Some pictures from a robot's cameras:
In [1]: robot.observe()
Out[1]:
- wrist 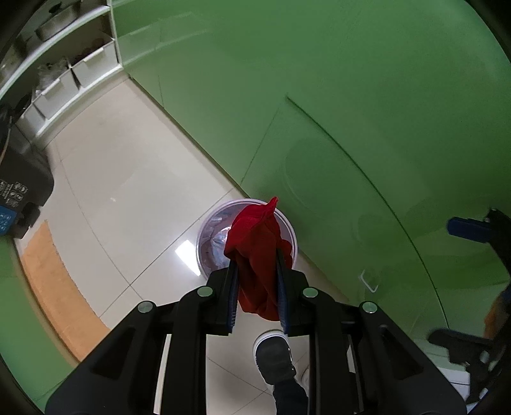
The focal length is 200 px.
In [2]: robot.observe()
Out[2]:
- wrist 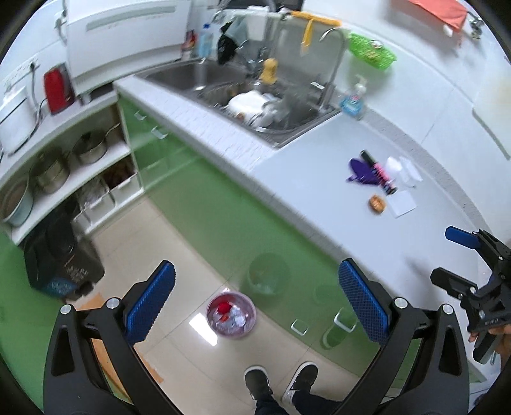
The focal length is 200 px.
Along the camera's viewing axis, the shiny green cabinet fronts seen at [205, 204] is 21.7 inches out.
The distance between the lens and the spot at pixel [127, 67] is 21.5 inches.
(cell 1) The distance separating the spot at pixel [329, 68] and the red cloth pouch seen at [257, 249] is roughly 7.5 inches.
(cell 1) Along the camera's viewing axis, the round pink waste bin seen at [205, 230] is 15.2 inches out.
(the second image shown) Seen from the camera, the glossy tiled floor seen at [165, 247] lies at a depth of 40.9 inches.
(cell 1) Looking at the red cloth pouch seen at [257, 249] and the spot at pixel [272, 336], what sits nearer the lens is the red cloth pouch seen at [257, 249].
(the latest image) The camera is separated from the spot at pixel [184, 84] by 30.7 inches.
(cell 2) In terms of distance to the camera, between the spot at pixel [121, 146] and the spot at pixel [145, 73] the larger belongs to the spot at pixel [121, 146].
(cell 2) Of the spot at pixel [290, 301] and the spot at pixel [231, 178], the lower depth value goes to the spot at pixel [231, 178].
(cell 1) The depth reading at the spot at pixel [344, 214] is 12.1 inches.
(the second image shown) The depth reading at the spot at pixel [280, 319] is 31.0 inches.
